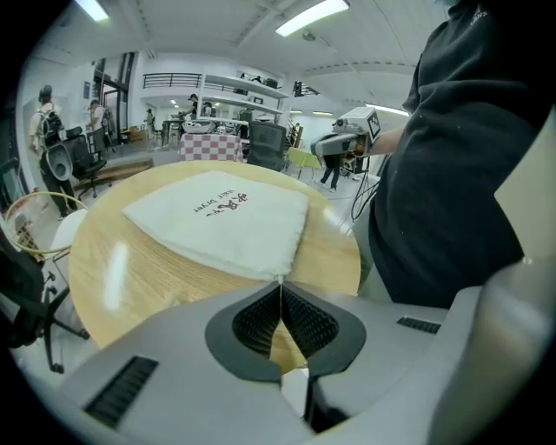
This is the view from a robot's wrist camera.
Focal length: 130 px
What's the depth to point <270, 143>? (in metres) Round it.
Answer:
1.53 metres
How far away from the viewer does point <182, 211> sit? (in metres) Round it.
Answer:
0.19 metres
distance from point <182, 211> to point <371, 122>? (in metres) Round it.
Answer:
0.41 metres
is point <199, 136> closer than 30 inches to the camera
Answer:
nope
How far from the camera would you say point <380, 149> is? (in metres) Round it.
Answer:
0.27 metres
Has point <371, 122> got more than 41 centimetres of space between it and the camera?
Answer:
nope
